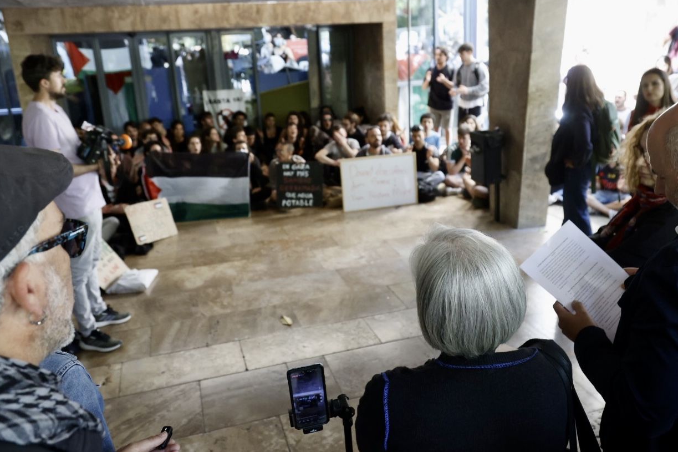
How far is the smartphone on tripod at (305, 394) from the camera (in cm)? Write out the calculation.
Opposite edges: (303, 366), (311, 432)
Actual size ≈ 17.9 cm
Size in the image = √((311 - 303)² + (432 - 366)²) = 66 px
Focal length ≈ 580 px
Distance from the camera = focal length × actual size / size in the image = 580 × 17.9 / 66 = 157.3 cm
